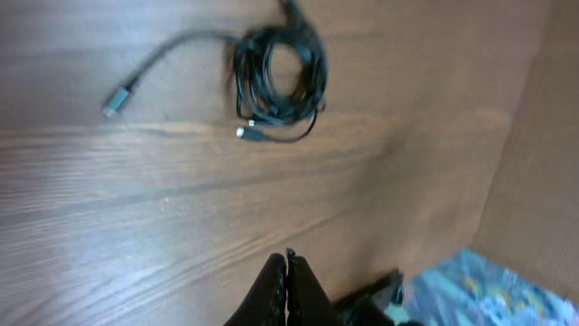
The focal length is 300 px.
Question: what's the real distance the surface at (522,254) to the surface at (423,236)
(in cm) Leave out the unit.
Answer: 39.0

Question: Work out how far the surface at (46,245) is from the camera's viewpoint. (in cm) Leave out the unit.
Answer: 26.7

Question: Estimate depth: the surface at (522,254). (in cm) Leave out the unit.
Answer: 85.4

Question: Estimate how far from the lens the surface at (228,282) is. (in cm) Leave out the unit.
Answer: 40.6

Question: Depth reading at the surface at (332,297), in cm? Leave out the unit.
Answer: 56.8

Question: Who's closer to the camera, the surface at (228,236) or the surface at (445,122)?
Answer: surface at (228,236)

